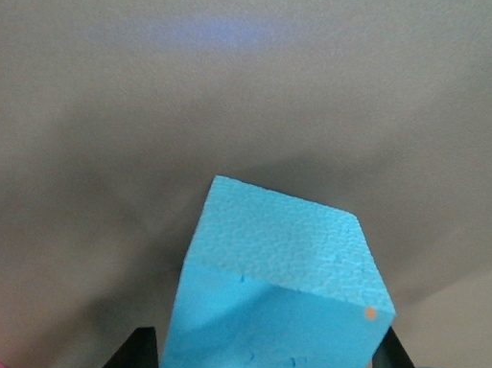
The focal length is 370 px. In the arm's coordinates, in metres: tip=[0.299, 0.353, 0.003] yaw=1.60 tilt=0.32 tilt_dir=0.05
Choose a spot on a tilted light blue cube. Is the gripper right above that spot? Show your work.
Tilted light blue cube: pixel (269, 338)
Going straight down, the gripper lands at: (266, 316)
Gap right in the picture ~ 0.004 m
Gap up in the picture ~ 0.046 m (measured in the arm's xy plane; from this camera angle, the point appears below the landing spot)
Picture right, in the arm's axes = (cos(yaw), sin(yaw)) = (cos(1.60), sin(1.60)) = (-0.029, 1.000)
Picture up, in the arm's axes = (-sin(yaw), cos(yaw)) = (-1.000, -0.029)
Move = gap right * picture right + gap up * picture up = 0.004 * (-0.029, 1.000) + 0.046 * (-1.000, -0.029) = (-0.046, 0.003) m
New position = tip + move = (0.299, 0.353) + (-0.046, 0.003) = (0.253, 0.356) m
Length of the move = sqrt((-0.046)**2 + 0.003**2) = 0.046 m
Lined up (within 0.02 m)? 0.046 >= 0.02, so no
